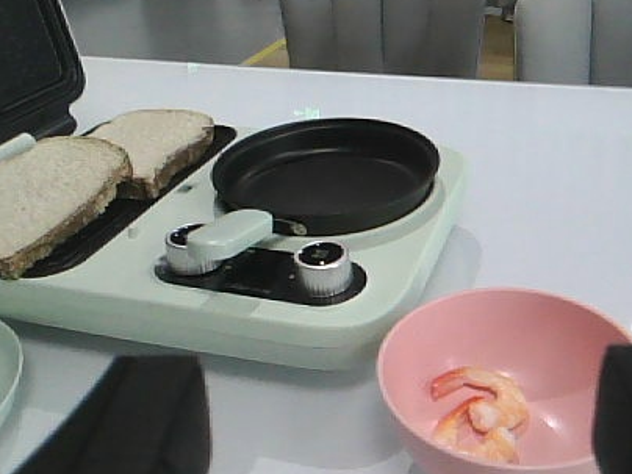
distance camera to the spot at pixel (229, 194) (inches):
21.2
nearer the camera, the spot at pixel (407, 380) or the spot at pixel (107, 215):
spot at pixel (407, 380)
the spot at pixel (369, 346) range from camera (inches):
16.9
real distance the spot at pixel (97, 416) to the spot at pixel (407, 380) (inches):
13.1
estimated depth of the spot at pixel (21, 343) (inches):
20.9
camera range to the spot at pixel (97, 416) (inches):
3.6
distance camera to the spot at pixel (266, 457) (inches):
16.7
